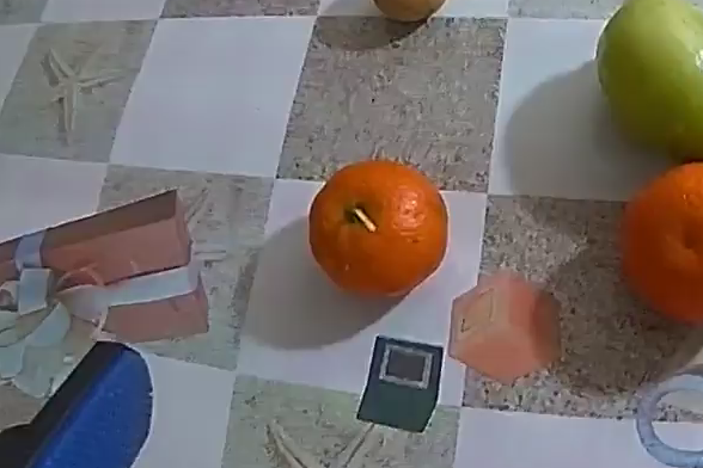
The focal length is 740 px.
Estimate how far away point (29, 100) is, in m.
0.255
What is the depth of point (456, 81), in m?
0.226
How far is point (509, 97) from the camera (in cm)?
22.0
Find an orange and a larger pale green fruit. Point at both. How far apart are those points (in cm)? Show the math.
Orange: pixel (698, 232), depth ≈ 15.9 cm
Larger pale green fruit: pixel (672, 75), depth ≈ 17.7 cm
Offset across the image ≈ 3.7 cm
Depth offset = 17.7 - 15.9 = 1.8 cm
Straight-line distance = √(offset across the image² + depth offset²) = √(3.7² + 1.8²) = 4.1 cm
